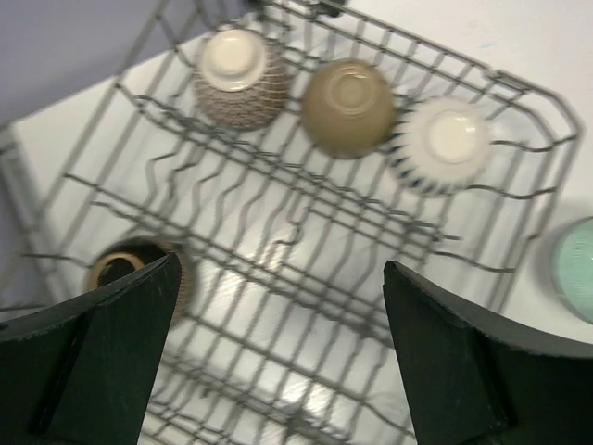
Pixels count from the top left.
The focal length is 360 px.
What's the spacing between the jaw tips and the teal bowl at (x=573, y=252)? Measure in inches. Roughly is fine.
15 inches
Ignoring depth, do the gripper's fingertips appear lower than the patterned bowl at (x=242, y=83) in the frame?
yes
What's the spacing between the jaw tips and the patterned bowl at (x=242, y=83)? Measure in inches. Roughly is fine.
12 inches
